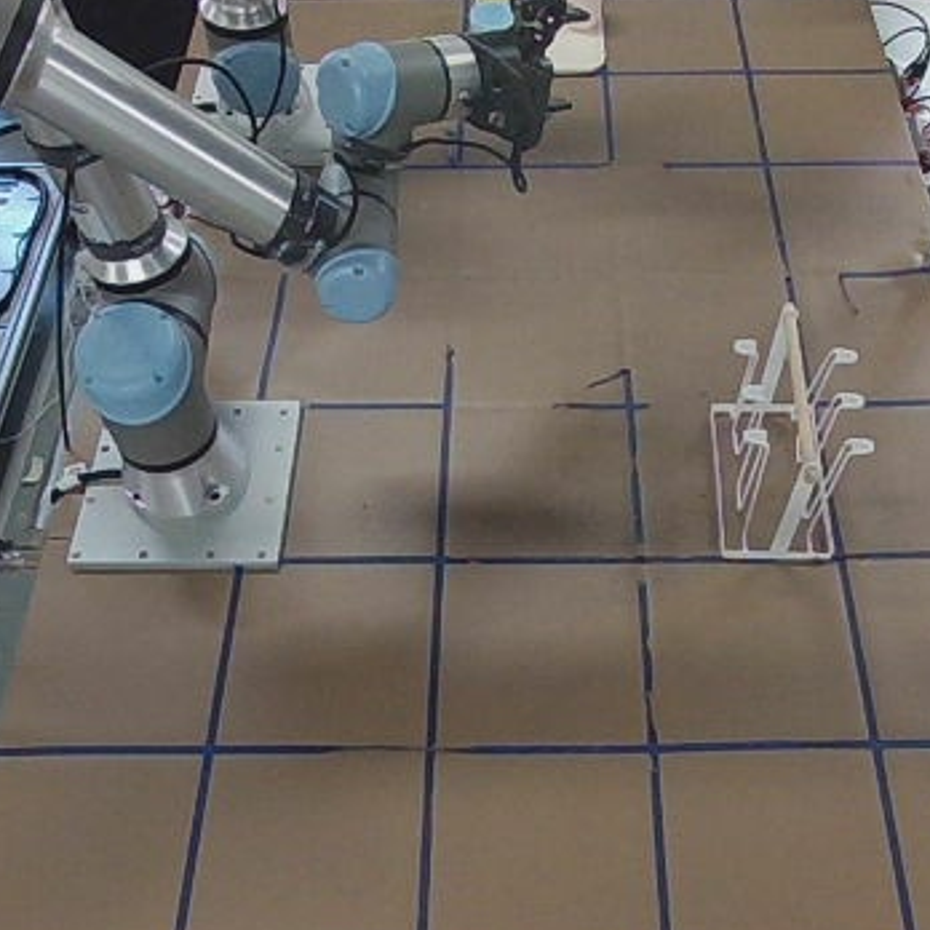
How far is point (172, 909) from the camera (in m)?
0.98
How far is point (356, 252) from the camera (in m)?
0.91
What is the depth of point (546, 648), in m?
1.12
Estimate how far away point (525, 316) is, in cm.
137.2
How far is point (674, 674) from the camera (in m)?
1.10
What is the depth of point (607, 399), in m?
1.30
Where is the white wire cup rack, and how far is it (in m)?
(787, 501), 1.074 m
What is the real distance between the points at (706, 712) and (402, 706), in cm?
33.4
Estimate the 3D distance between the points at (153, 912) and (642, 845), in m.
0.49
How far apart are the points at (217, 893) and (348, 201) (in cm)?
68.1
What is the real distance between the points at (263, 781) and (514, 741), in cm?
26.9
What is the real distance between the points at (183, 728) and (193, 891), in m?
0.18
